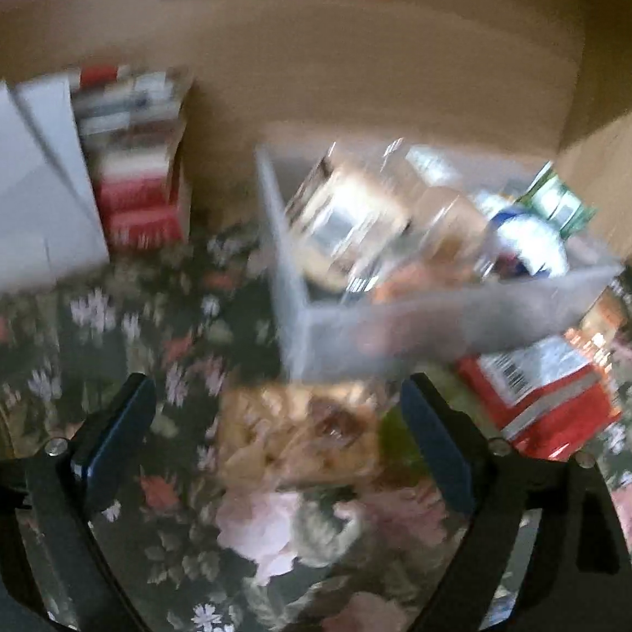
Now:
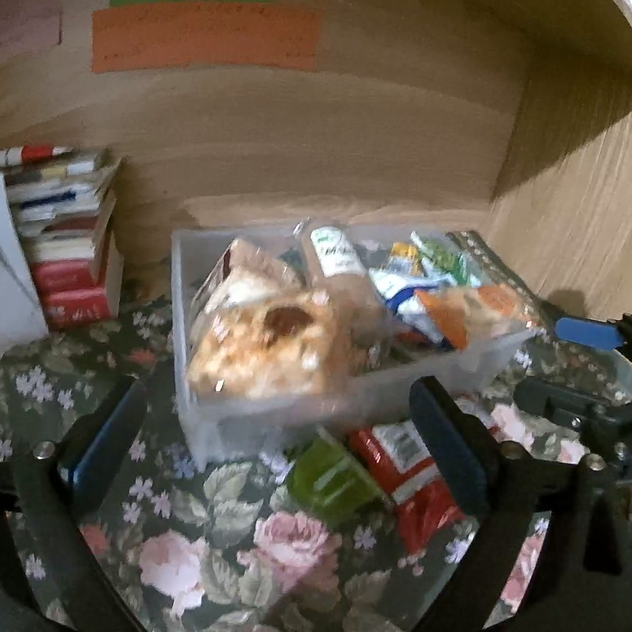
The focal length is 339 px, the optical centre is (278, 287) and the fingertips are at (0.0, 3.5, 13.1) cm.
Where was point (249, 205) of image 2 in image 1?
[329, 131]
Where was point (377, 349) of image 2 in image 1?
[480, 266]
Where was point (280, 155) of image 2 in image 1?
[359, 83]
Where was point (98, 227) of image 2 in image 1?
[173, 140]
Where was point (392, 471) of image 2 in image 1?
[503, 404]
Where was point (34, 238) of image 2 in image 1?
[99, 151]
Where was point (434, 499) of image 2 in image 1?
[549, 434]
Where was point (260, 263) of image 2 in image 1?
[361, 169]
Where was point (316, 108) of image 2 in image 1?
[391, 38]
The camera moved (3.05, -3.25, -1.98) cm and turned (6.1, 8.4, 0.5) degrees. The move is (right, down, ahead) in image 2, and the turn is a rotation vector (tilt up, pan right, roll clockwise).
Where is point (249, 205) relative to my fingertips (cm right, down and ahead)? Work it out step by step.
Match in image 1: (329, 131)
Lens distortion: too large to triangulate
Depth ≈ 34.5 cm
Right of the camera ≈ -3.1 cm
Down from the camera ≈ -8.5 cm
Offset = (right, down, depth) - fingertips = (-3.1, -8.5, 34.5) - (0.0, 3.5, 13.1) = (-3.1, -12.0, 21.4) cm
Would closing now pinch that exact spot? no
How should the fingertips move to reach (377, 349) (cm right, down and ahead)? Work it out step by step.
Match in image 1: (480, 266)
Lens distortion: too large to triangulate
Depth ≈ 19.2 cm
Right of the camera ≈ 5.8 cm
Down from the camera ≈ 3.6 cm
Offset = (right, down, depth) - fingertips = (5.8, 3.6, 19.2) - (0.0, 3.5, 13.1) = (5.8, 0.1, 6.1) cm
Would closing now pinch that exact spot? no
